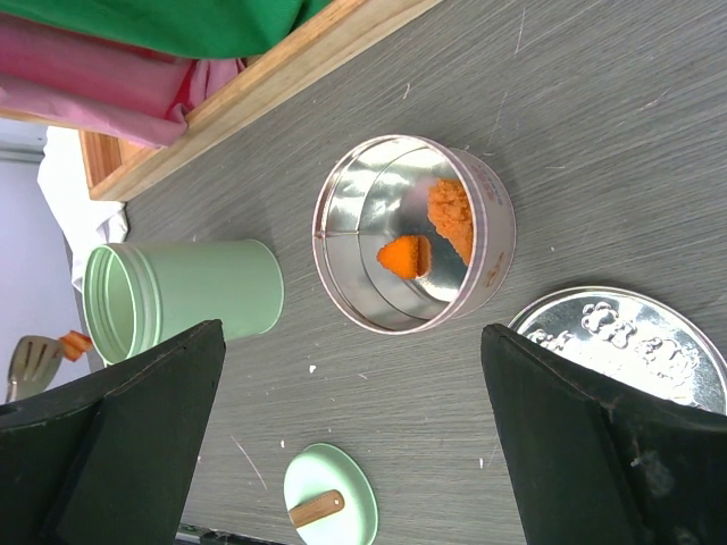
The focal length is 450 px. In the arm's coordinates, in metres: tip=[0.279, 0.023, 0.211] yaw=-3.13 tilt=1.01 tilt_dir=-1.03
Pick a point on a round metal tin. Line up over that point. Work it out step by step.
Round metal tin: pixel (625, 335)
Spot straight below the gripper: (536, 290)
Gap right in the picture ~ 0.055 m
Gap up in the picture ~ -0.025 m
Picture right, in the arm's axes = (cos(yaw), sin(yaw)) = (cos(-3.13), sin(-3.13)) = (-1.000, -0.012)
Picture up, in the arm's axes = (-sin(yaw), cos(yaw)) = (0.012, -1.000)
Move = gap right * picture right + gap up * picture up = 0.055 * (-1.000, -0.012) + (-0.025) * (0.012, -1.000) = (-0.055, 0.024) m
Target = tip + move = (0.279, 0.023) + (-0.055, 0.024) = (0.224, 0.047) m
Distance to move = sqrt((-0.055)**2 + 0.024**2) = 0.060 m
Lined up before moving (within 0.02 m)? 0.060 >= 0.02, so no
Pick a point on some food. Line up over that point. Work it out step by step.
Food: pixel (404, 256)
Spot straight below the gripper: (536, 290)
Gap right in the picture ~ -0.092 m
Gap up in the picture ~ 0.023 m
Picture right, in the arm's axes = (cos(yaw), sin(yaw)) = (cos(-3.13), sin(-3.13)) = (-1.000, -0.012)
Picture up, in the arm's axes = (-sin(yaw), cos(yaw)) = (0.012, -1.000)
Move = gap right * picture right + gap up * picture up = -0.092 * (-1.000, -0.012) + 0.023 * (0.012, -1.000) = (0.092, -0.022) m
Target = tip + move = (0.279, 0.023) + (0.092, -0.022) = (0.371, 0.001) m
Distance to move = sqrt(0.092**2 + (-0.022)**2) = 0.095 m
Lined up before moving (within 0.02 m)? 0.095 >= 0.02, so no
